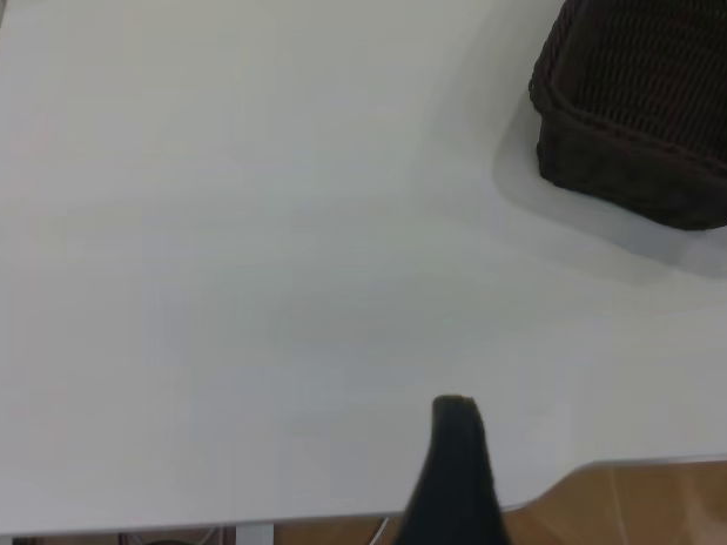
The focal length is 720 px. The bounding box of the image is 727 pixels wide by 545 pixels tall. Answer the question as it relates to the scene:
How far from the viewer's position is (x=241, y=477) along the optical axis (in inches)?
18.36

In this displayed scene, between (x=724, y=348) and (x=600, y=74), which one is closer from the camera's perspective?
(x=724, y=348)

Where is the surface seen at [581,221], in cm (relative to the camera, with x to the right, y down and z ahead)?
(16.7, -3.9, 54.9)

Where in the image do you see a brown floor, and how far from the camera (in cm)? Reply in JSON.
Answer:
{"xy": [650, 509], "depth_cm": 135.7}

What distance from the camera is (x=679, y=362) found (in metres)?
0.50

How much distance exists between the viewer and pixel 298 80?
61.2 centimetres

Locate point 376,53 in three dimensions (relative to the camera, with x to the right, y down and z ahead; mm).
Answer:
(11, -189, 625)

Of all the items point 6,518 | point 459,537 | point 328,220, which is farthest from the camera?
point 328,220

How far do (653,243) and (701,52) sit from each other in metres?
0.19

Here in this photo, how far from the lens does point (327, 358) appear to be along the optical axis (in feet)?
1.65

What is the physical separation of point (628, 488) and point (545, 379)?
1020mm

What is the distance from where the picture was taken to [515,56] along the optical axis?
62.3cm

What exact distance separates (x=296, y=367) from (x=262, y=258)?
9.0 centimetres

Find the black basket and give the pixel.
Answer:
(638, 120)

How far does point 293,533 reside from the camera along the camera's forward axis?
127.9 centimetres

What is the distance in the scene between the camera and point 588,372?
0.50 meters

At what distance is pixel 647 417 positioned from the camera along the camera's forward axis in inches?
18.94

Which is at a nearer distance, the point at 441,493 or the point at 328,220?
the point at 441,493

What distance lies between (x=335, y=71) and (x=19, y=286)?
30.2cm
